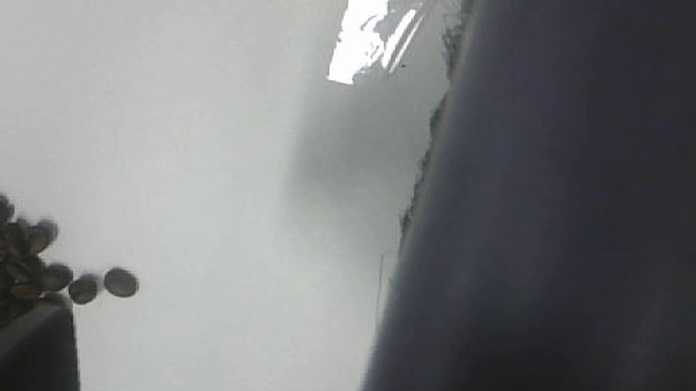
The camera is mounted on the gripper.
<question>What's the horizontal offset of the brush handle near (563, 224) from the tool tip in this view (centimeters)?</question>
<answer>Right 2.1 centimeters.</answer>
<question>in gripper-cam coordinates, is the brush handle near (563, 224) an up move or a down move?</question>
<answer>Up.</answer>
